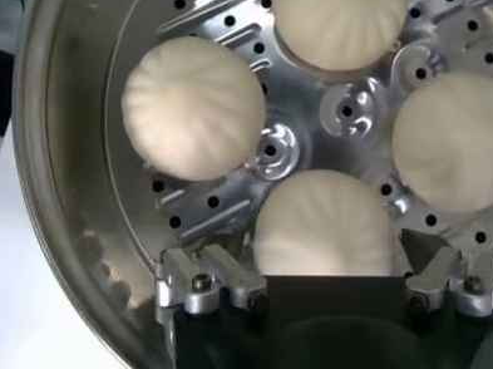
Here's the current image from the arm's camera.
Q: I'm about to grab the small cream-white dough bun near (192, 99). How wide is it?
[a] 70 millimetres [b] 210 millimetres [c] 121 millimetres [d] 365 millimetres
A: [a]
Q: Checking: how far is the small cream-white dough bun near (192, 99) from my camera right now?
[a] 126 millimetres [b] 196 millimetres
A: [b]
